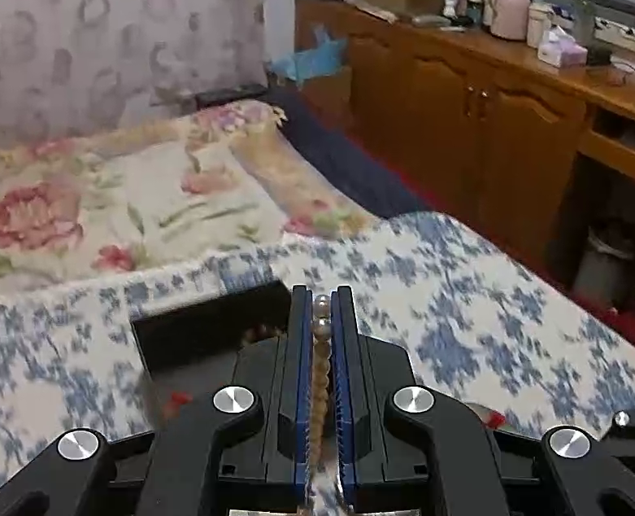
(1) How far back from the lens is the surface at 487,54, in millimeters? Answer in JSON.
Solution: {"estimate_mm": 1429}
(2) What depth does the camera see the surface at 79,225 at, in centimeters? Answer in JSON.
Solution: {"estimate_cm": 102.0}
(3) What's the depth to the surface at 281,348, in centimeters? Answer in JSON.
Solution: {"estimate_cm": 10.1}
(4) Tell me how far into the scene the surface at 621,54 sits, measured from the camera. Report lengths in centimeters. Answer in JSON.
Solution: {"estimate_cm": 139.2}
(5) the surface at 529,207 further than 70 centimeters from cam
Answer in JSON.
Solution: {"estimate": true}
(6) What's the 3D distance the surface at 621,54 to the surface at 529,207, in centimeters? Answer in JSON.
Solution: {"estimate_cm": 64.6}
